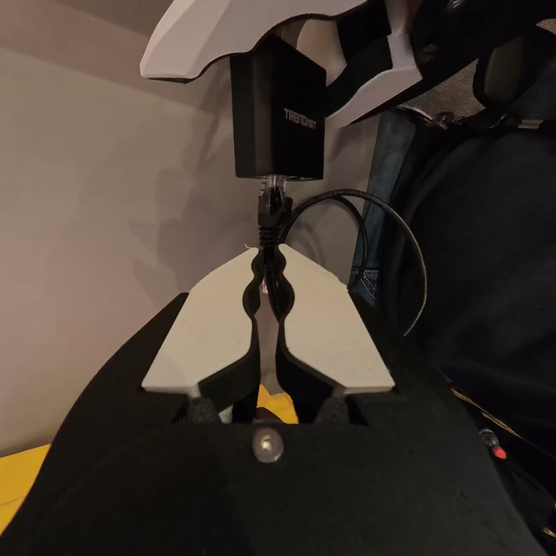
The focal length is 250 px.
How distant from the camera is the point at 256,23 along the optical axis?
0.081m

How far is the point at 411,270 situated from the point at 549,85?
218mm

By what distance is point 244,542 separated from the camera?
4.0cm

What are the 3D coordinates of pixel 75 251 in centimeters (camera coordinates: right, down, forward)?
(-16.3, -2.2, 19.8)

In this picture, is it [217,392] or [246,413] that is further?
[246,413]

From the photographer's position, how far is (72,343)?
21.9 centimetres

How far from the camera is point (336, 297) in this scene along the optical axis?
0.301 feet

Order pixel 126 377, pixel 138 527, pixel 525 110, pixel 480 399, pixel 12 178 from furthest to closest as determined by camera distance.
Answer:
1. pixel 480 399
2. pixel 525 110
3. pixel 12 178
4. pixel 126 377
5. pixel 138 527

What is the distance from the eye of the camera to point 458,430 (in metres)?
0.057

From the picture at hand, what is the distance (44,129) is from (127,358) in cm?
19.9

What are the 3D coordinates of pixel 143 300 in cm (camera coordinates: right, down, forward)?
(-12.6, 2.0, 23.5)

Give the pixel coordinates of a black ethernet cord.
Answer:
(268, 228)

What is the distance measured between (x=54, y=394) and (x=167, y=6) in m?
0.330

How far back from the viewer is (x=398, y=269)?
0.343 meters

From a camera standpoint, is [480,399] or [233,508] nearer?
[233,508]

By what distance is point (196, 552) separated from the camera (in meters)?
0.039

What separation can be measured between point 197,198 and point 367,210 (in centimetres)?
23.6

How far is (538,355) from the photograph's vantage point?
10.54 inches

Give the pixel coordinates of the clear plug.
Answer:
(273, 187)
